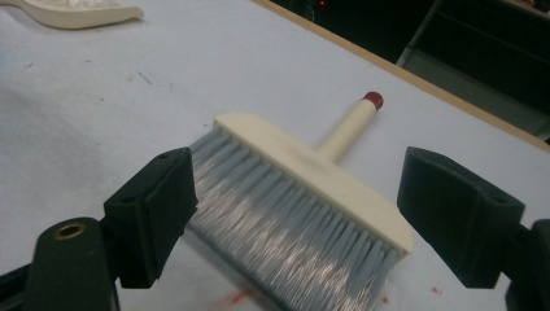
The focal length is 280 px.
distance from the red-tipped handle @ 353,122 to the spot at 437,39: 147.9 cm
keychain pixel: not visible
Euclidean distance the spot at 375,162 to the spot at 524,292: 19.9 cm
